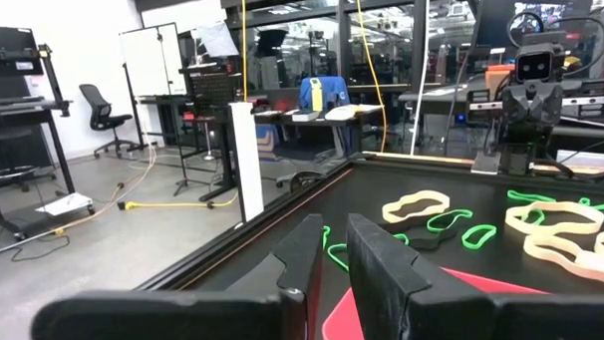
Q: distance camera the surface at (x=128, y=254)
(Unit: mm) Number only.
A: 2193
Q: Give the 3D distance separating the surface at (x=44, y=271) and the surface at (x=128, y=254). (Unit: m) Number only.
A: 0.502
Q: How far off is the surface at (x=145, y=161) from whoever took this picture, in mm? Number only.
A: 4528
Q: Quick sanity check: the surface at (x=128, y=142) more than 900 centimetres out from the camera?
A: no
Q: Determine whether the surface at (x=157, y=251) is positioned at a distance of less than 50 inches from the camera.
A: no
